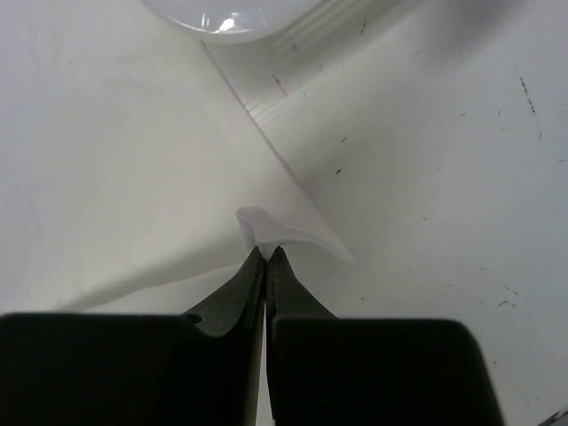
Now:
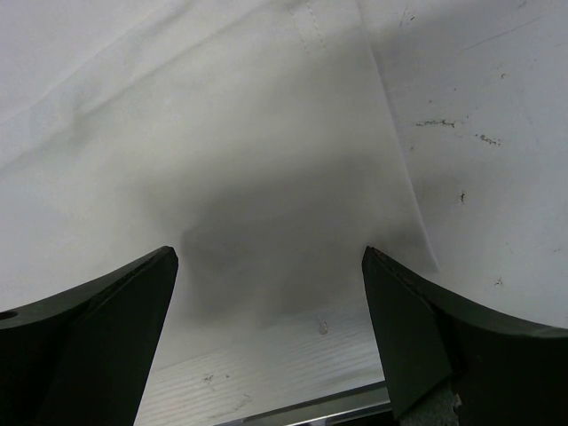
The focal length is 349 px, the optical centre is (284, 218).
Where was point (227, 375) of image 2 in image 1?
out of view
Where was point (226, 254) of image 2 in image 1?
out of view
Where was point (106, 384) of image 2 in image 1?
on the gripper
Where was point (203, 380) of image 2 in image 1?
out of view
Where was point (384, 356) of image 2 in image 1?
on the gripper
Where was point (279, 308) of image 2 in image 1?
out of view
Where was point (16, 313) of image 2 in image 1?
on the gripper
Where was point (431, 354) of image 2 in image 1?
on the gripper
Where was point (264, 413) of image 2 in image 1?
out of view
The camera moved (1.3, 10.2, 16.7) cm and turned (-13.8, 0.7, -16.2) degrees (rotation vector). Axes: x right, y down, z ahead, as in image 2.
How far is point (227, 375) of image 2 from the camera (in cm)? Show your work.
Match in image 1: out of view, so can't triangulate
Depth by eye: about 20.6 cm
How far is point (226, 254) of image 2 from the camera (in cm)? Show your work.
Match in image 1: out of view, so can't triangulate
Depth by eye: about 16.2 cm
